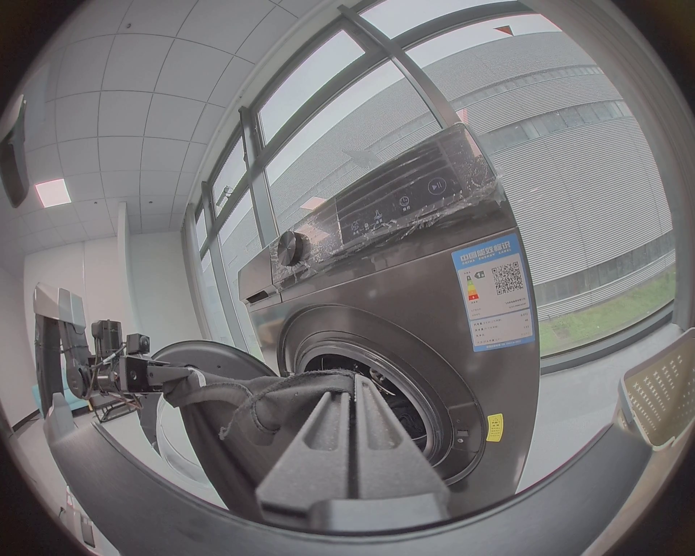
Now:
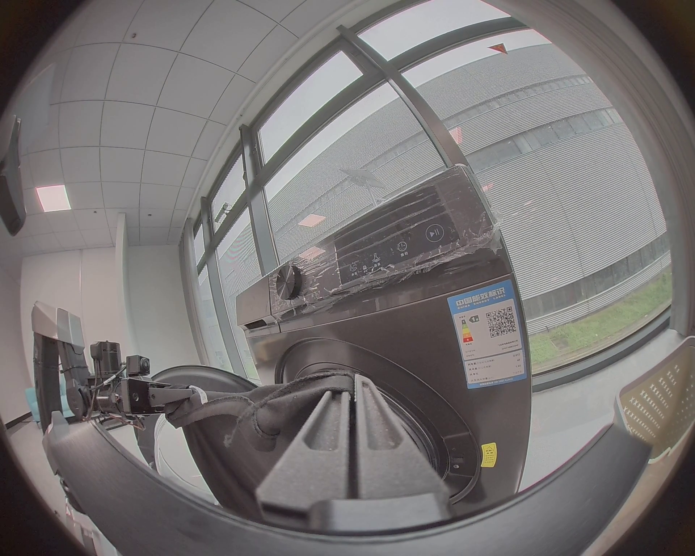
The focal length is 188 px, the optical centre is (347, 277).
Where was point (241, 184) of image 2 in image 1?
[242, 166]
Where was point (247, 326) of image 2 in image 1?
[248, 299]
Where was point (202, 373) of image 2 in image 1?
[203, 347]
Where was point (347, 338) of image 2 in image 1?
[349, 302]
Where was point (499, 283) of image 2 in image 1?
[504, 237]
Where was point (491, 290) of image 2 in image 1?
[496, 244]
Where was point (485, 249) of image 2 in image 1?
[489, 201]
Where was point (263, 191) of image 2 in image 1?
[264, 172]
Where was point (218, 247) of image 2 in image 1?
[220, 231]
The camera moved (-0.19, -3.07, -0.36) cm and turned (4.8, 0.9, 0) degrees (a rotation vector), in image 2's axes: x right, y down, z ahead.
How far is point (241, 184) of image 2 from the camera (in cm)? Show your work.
Same point in image 1: (242, 166)
Lens distortion: too large to triangulate
Depth by eye ≈ 179.7 cm
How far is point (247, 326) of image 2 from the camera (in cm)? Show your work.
Same point in image 1: (248, 299)
Lens distortion: too large to triangulate
Depth by eye ≈ 44.7 cm
